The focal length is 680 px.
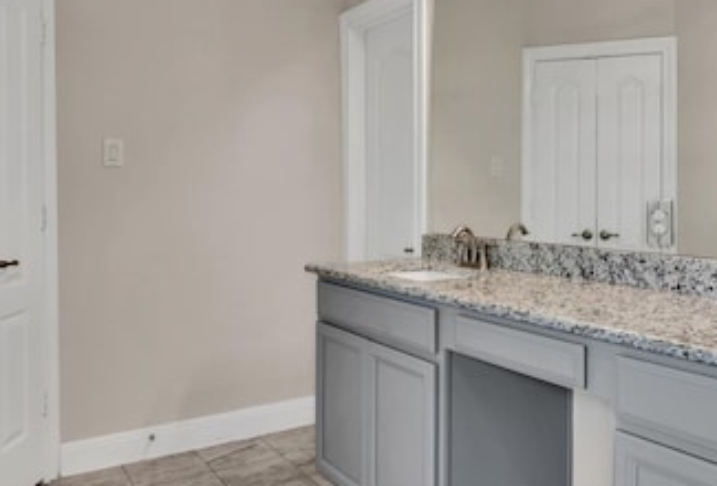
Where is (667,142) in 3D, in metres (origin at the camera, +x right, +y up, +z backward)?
(0.88, 0.28, -1.82)

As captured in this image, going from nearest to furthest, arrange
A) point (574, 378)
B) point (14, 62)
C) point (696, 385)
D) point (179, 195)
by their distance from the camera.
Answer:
point (696, 385), point (574, 378), point (14, 62), point (179, 195)

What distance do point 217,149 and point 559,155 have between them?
1.71 meters

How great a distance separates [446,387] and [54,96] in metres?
1.99

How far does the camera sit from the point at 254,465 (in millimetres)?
3083

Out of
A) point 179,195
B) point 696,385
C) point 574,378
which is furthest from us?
point 179,195

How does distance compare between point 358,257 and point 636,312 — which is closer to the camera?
point 636,312

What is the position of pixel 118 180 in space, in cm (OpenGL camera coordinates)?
(-100, 28, -308)

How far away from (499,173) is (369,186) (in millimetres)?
1076

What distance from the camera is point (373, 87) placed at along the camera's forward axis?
11.1ft

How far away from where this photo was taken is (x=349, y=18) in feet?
11.2

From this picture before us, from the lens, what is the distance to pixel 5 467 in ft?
8.85

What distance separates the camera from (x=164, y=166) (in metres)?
3.17

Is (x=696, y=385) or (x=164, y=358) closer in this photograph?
(x=696, y=385)

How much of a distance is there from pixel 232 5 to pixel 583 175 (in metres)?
1.96

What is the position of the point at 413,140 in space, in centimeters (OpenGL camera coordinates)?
(25, 46, -302)

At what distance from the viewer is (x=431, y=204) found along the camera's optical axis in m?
2.89

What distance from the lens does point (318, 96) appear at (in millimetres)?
3489

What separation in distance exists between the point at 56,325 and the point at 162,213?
24.0 inches

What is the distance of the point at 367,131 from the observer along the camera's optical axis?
3446mm

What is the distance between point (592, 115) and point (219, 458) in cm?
219

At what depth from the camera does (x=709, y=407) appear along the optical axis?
1.15 meters
